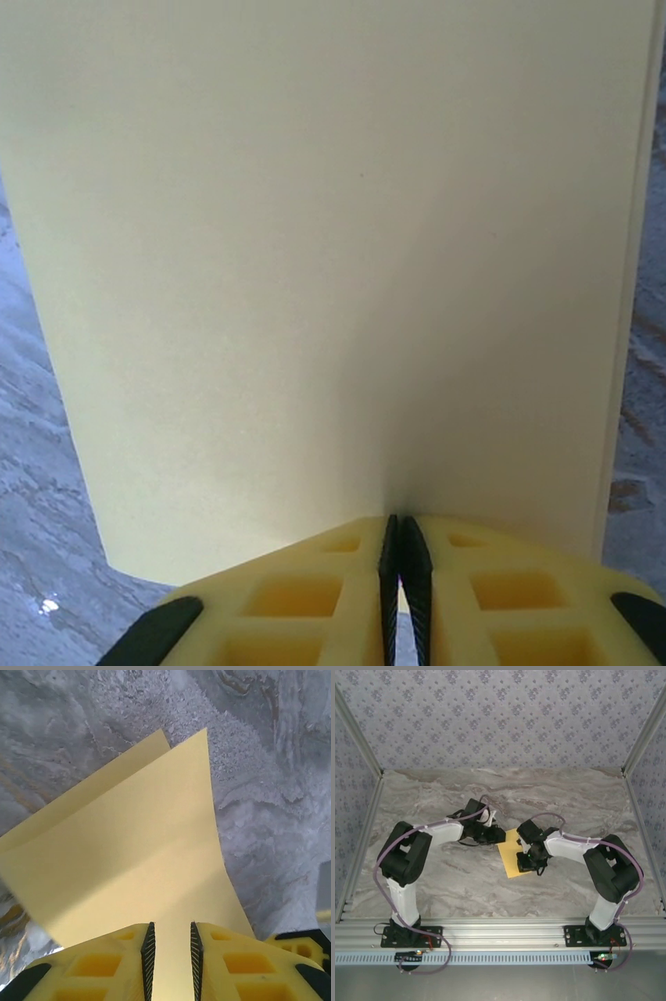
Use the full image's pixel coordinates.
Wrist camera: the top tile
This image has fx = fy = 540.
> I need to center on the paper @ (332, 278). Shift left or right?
left
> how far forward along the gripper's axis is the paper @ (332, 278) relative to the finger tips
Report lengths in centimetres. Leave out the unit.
0.5
